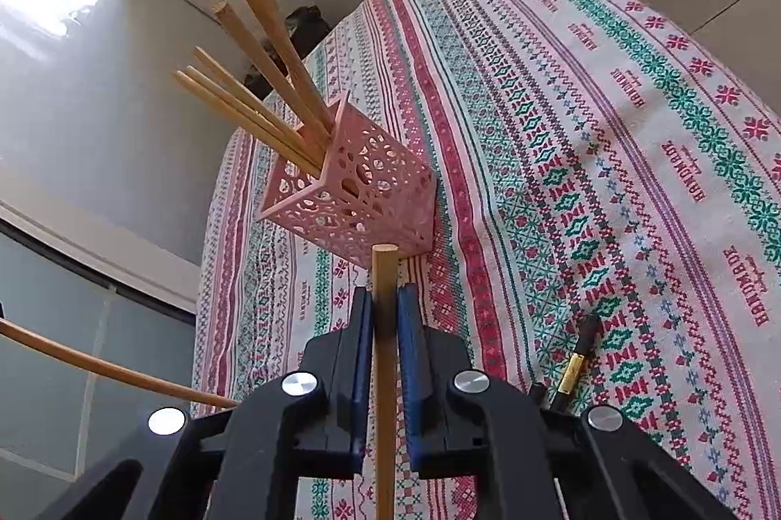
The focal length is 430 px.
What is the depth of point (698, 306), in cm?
15.1
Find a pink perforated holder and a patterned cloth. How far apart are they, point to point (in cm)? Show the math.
Pink perforated holder: at (371, 196), depth ~ 26.3 cm
Patterned cloth: at (610, 171), depth ~ 21.8 cm
Gap across the image ~ 13.6 cm
Depth gap = 26.3 - 21.8 = 4.5 cm
Total distance = sqrt(gap across the image**2 + depth gap**2) = sqrt(13.6**2 + 4.5**2) = 14.3 cm
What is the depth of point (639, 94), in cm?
21.7
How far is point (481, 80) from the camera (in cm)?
34.3
